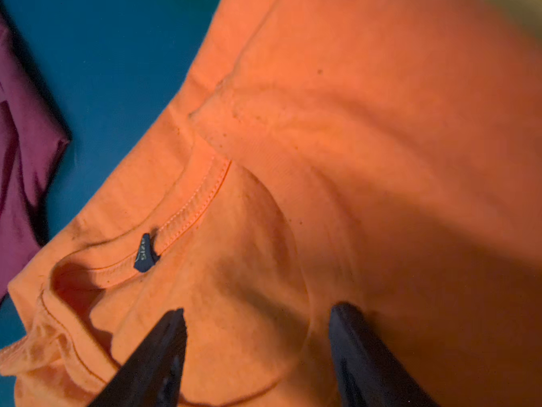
In the left-right direction, the orange shirt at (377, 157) is displaced from the claw by 0.039 meters to the right.
The forward offset of the orange shirt from the gripper's fingertips along the gripper's axis is 0.017 meters.
In the tool frame, the up-or-down offset from the tool line to the orange shirt is 0.056 meters up.
